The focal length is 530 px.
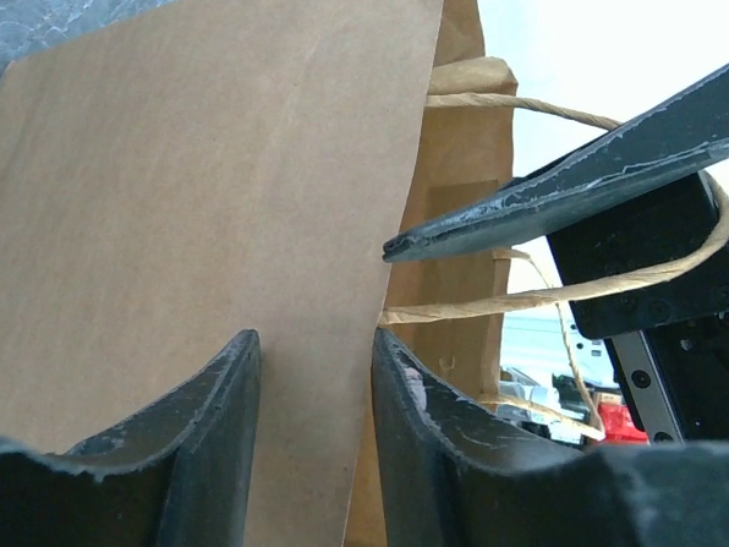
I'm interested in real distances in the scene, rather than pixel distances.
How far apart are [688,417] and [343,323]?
0.117m

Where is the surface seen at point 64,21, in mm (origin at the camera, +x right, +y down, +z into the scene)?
(-223, -187, 371)

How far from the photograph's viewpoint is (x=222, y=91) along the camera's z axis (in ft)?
0.666

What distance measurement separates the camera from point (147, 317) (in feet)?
0.578

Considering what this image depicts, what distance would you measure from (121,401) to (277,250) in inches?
2.82

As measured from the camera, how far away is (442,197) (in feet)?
0.779

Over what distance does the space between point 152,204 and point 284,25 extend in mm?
86

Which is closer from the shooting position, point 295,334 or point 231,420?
point 231,420

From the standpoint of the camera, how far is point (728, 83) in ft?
0.433

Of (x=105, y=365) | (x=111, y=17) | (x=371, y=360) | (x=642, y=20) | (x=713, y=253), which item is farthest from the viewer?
(x=642, y=20)

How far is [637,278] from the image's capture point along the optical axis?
0.520 feet

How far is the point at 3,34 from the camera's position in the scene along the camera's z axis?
0.333m

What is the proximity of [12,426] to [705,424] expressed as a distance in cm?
24.3

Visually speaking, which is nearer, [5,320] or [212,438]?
[212,438]

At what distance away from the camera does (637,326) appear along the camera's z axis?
17.3 centimetres

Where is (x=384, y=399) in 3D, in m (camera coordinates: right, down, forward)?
(0.004, 0.027, 0.112)

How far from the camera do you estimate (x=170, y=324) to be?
170mm

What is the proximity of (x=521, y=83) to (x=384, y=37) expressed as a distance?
1.833 feet

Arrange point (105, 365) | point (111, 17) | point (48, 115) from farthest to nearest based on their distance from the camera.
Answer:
point (111, 17) → point (48, 115) → point (105, 365)

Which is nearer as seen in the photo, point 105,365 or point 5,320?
point 105,365

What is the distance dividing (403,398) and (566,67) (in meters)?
0.655

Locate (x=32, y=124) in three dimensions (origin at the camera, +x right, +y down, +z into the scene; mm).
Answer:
(-184, -83, 277)

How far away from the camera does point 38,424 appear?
18.3 cm
